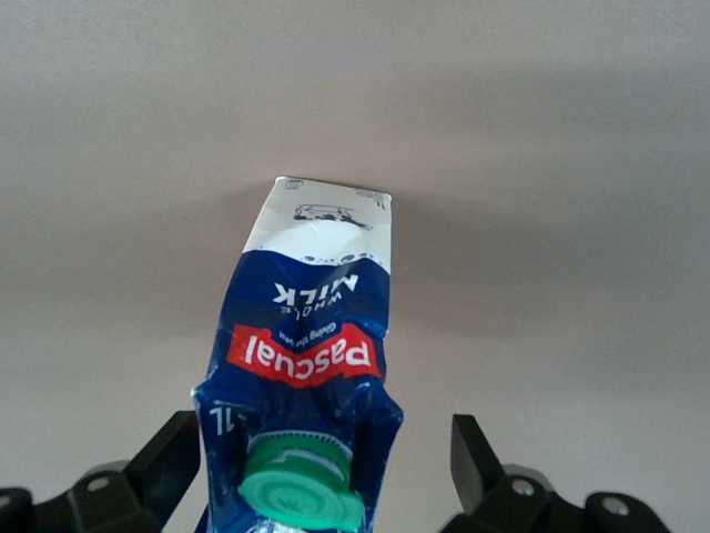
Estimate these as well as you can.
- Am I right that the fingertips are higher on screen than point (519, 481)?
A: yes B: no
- A
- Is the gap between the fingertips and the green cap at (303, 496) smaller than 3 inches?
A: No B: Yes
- B
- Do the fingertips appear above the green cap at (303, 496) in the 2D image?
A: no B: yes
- B
